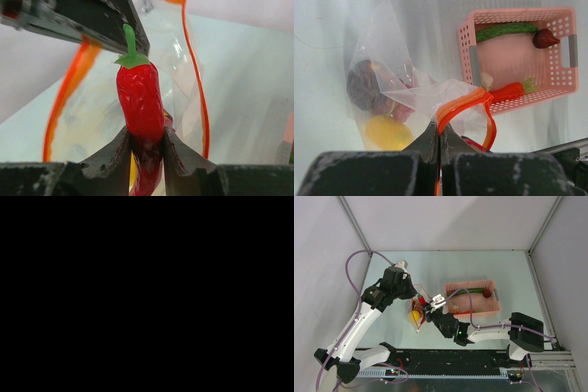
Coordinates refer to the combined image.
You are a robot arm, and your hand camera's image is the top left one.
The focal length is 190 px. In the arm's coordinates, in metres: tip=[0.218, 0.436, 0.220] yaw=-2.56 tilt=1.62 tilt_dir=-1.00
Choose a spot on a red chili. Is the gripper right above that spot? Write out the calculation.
Red chili: pixel (141, 101)
Going straight down, the gripper lands at: (147, 131)
Error right in the picture ≈ 0.006 m, after correcting for the viewing angle (in raw pixels, the point is left of the landing spot)
Error up in the picture ≈ -0.011 m, after correcting for the viewing angle (in raw pixels, the point is above the landing spot)
Picture right, in the arm's axes = (cos(yaw), sin(yaw)) = (cos(-2.56), sin(-2.56)) = (-0.836, -0.549)
Picture up, in the arm's axes = (-sin(yaw), cos(yaw)) = (0.549, -0.836)
Move = error right * picture right + error up * picture up = 0.006 * (-0.836, -0.549) + (-0.011) * (0.549, -0.836) = (-0.011, 0.006) m
Target = tip + move = (0.218, 0.436) + (-0.011, 0.006) = (0.207, 0.442) m
Distance to move = sqrt((-0.011)^2 + 0.006^2) = 0.013 m
Lined up (within 0.02 m)? 0.013 < 0.02, so yes
